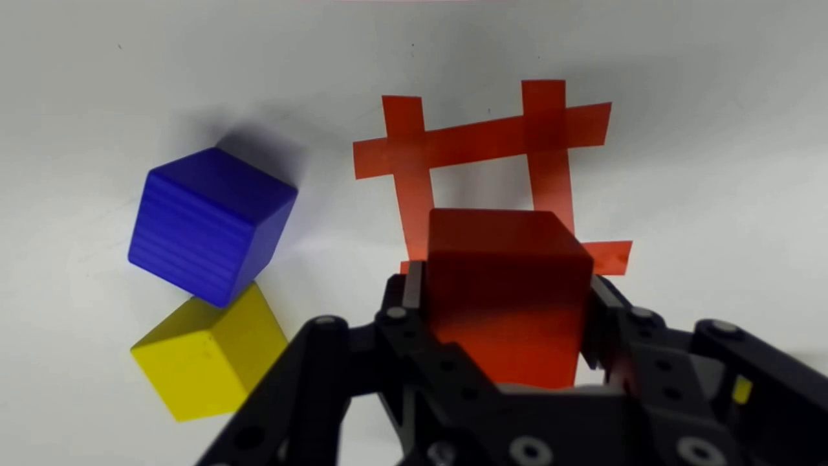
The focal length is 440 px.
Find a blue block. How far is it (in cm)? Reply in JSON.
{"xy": [207, 226], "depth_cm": 19.0}
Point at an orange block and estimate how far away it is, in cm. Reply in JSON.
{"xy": [504, 343], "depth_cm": 14.3}
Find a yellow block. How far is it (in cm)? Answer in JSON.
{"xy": [209, 356], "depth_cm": 21.7}
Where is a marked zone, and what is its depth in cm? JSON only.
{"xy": [478, 138], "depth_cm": 20.8}
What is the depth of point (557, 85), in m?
0.194
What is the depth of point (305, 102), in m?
0.214
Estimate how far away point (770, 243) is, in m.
0.206
